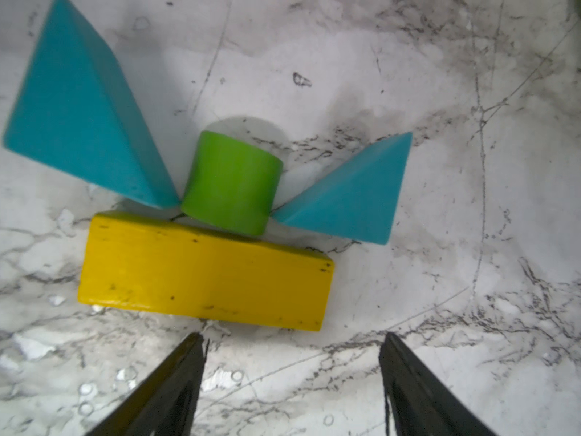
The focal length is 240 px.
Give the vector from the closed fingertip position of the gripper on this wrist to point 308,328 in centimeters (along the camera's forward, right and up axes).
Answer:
(0.5, 0.5, 0.7)

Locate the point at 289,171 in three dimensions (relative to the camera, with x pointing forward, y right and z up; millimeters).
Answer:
(109, -1, 19)

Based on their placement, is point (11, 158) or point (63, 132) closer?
point (63, 132)

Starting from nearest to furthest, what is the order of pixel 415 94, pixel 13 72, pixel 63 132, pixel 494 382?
pixel 63 132 < pixel 13 72 < pixel 415 94 < pixel 494 382

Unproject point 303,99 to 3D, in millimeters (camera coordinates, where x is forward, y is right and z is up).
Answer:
(107, 6, 49)

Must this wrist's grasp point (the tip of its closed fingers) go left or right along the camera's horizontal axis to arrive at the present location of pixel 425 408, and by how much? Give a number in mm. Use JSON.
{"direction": "right", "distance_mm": 35}

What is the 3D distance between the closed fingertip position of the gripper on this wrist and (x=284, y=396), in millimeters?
36

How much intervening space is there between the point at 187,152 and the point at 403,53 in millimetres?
109

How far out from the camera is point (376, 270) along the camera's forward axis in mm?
122

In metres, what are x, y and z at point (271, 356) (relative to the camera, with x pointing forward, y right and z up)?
(0.113, -0.009, -0.059)

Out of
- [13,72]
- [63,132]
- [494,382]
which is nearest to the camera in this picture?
[63,132]

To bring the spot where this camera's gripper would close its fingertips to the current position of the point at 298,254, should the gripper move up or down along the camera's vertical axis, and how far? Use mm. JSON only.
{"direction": "up", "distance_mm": 35}

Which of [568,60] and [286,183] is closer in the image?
[286,183]

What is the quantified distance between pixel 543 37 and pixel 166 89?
0.20m

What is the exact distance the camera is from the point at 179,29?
9.6 centimetres

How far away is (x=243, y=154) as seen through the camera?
8.8 centimetres

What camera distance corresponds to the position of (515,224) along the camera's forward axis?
0.450 ft

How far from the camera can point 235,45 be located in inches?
3.94

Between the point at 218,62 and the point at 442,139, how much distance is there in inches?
4.41

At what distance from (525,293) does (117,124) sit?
213 mm

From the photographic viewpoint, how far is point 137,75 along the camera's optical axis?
0.309ft

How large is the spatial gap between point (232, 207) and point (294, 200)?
0.03 meters

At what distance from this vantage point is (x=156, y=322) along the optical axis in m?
0.10

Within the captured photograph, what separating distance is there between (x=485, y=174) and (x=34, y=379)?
0.726 ft

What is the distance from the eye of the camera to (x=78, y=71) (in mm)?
66

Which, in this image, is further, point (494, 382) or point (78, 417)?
point (494, 382)

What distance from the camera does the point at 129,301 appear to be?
0.09 metres
